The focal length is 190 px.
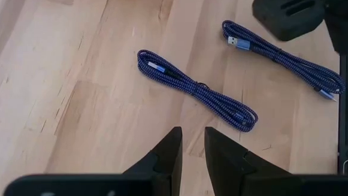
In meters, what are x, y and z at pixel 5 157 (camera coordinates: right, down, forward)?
(-0.196, 0.069, 0.225)

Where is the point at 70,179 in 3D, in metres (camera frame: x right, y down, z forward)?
(-0.019, 0.015, 0.035)

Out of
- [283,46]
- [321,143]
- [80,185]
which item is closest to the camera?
[80,185]

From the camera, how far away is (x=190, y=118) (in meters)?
0.24

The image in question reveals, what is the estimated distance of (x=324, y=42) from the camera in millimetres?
265

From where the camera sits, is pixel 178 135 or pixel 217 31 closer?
pixel 178 135

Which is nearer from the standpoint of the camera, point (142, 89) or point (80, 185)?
point (80, 185)

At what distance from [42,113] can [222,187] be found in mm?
244

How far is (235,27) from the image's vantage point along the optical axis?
258mm

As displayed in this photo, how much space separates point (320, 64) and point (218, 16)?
0.498 feet

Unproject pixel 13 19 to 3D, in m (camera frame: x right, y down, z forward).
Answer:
(-0.223, -0.109, 0.273)

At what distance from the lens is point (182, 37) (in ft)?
0.87

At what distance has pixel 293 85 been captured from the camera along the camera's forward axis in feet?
0.82

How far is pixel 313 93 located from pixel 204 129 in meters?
0.15

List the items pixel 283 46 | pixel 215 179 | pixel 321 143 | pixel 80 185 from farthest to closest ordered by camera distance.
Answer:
pixel 283 46
pixel 321 143
pixel 215 179
pixel 80 185

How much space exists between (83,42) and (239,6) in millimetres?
224

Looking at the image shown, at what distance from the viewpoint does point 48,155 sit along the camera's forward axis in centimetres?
22.6

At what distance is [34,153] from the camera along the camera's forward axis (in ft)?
0.74

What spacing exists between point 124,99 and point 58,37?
0.13m

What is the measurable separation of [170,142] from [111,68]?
19.7 centimetres

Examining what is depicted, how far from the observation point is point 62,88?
9.74 inches

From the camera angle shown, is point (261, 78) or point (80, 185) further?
point (261, 78)

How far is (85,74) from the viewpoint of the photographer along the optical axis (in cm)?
25.2
